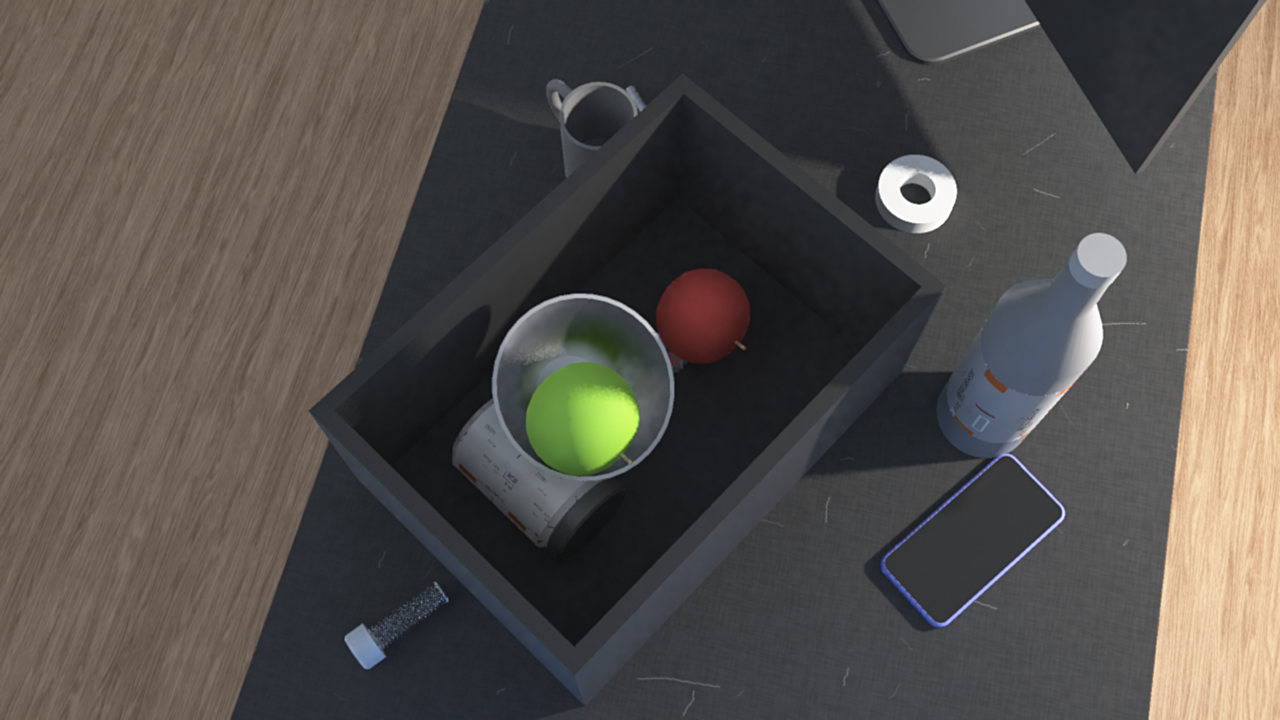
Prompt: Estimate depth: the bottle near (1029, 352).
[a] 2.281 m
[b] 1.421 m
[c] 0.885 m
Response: c

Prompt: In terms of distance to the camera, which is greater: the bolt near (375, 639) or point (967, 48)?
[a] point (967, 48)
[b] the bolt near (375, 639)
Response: a

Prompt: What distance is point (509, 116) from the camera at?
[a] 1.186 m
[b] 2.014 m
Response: a

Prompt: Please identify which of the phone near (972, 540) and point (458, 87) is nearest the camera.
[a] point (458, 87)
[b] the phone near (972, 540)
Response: b

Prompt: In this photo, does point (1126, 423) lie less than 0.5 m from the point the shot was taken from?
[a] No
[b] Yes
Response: a

